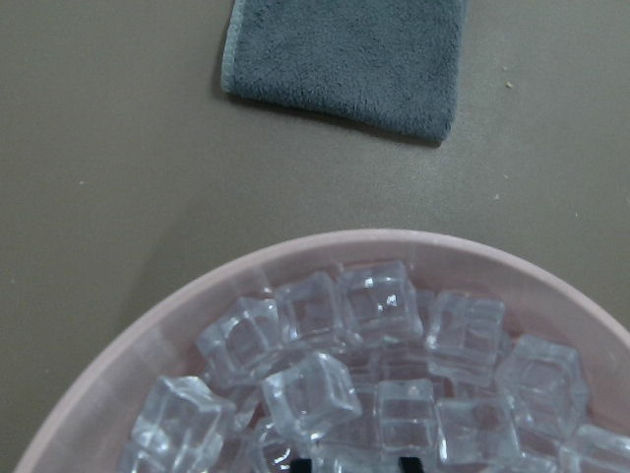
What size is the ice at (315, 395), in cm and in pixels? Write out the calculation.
True size: about 2.9 cm
Endpoints: (273, 418), (350, 377)
Apparent size = sqrt((350 - 273)^2 + (418 - 377)^2) = 87 px
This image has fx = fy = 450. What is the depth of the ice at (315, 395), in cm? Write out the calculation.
Distance = focal length * true size / apparent size = 450 * 2.9 / 87 = 15.0 cm
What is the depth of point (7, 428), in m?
0.193
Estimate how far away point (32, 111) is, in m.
0.222
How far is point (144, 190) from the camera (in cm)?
22.2
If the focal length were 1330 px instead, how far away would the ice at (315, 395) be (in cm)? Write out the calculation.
Distance = focal length * true size / apparent size = 1330 * 2.9 / 87 = 44.3 cm
